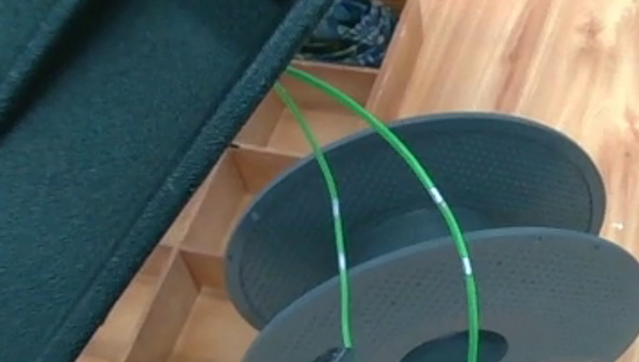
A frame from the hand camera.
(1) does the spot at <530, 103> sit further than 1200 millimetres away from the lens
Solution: nope
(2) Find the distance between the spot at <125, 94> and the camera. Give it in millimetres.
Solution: around 106 millimetres
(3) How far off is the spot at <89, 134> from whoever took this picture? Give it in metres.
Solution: around 0.105 metres
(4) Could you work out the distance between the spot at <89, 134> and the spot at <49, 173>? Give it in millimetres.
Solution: around 7 millimetres
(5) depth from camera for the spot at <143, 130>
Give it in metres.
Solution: around 0.106 metres
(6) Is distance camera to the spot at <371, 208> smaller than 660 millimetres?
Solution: yep
